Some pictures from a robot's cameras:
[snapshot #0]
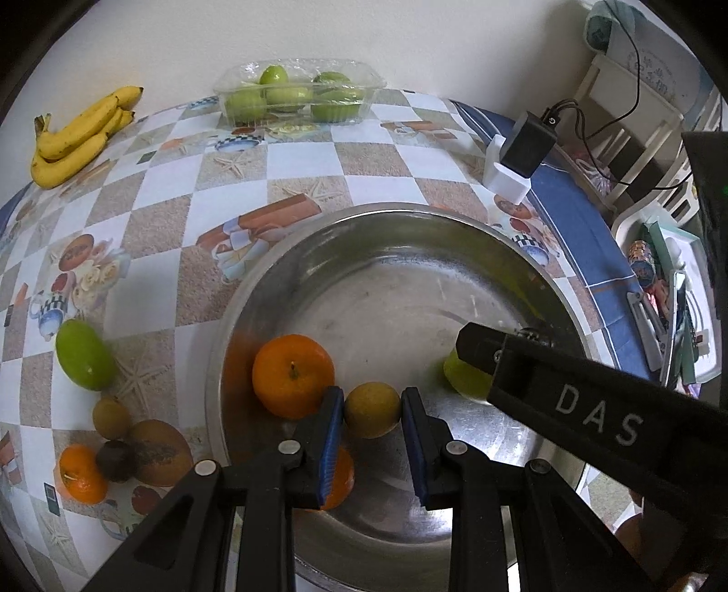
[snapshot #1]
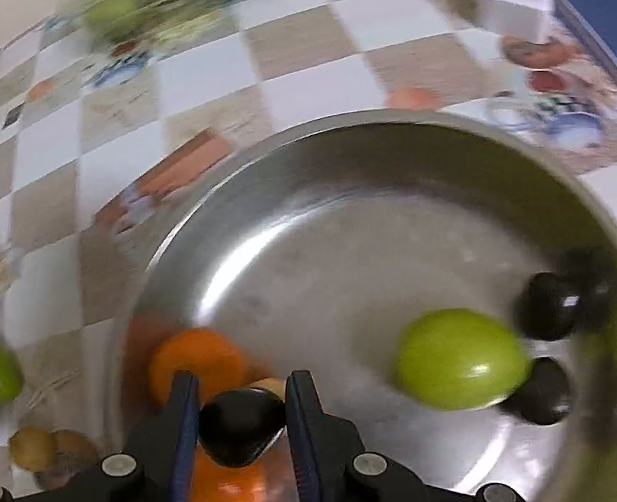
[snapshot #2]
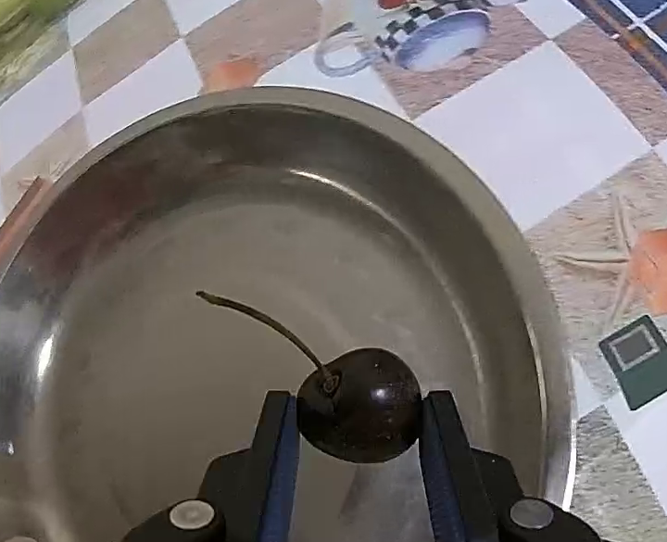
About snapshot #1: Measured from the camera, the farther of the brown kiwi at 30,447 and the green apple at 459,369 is the brown kiwi.
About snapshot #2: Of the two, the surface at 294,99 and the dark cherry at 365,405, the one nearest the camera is the dark cherry at 365,405.
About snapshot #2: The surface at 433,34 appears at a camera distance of 8.6 in.
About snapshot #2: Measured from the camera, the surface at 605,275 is 6.6 in away.
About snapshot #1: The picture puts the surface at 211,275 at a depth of 7.9 in.
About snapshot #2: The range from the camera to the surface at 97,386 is 8.6 in.
